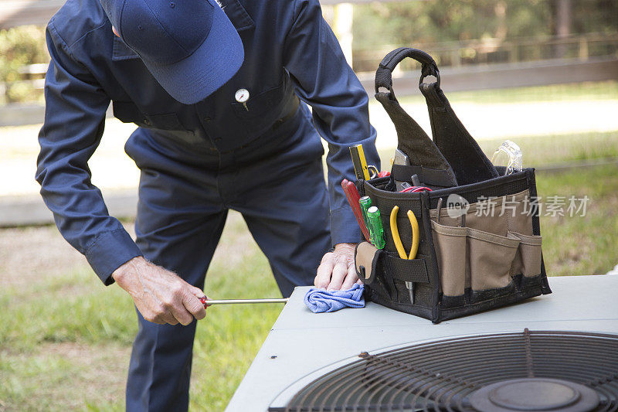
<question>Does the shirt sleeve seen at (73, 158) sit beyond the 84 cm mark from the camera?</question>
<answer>yes</answer>
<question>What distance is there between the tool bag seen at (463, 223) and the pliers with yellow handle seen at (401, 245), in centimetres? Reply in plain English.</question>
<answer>The distance of the tool bag seen at (463, 223) from the pliers with yellow handle seen at (401, 245) is about 11 cm.</answer>
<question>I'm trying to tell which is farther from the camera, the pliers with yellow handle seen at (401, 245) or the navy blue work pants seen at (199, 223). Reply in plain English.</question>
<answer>From the camera's viewpoint, the farther of the pliers with yellow handle seen at (401, 245) and the navy blue work pants seen at (199, 223) is the navy blue work pants.</answer>
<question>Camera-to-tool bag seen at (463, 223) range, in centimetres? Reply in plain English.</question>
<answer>The camera is separated from the tool bag seen at (463, 223) by 166 cm.</answer>
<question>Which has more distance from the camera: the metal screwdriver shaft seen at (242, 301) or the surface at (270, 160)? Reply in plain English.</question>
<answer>Comparing the surface at (270, 160) with the metal screwdriver shaft seen at (242, 301), the object at greater depth is the surface at (270, 160).</answer>
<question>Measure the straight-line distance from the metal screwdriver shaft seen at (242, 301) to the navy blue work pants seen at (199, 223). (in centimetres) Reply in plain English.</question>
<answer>In the real scene, the metal screwdriver shaft seen at (242, 301) and the navy blue work pants seen at (199, 223) are separated by 67 cm, point to point.</answer>
